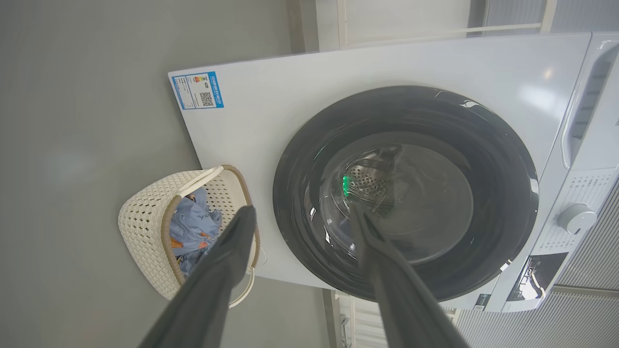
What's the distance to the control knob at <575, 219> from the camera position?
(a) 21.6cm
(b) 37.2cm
b
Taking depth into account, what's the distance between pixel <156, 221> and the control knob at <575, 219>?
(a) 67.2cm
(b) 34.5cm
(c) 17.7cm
a
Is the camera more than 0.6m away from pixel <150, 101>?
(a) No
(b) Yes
a
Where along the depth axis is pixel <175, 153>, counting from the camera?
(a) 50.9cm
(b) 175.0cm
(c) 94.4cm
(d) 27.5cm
a
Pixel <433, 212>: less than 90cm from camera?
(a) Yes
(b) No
a
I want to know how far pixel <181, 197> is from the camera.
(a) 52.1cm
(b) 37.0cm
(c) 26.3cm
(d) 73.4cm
b
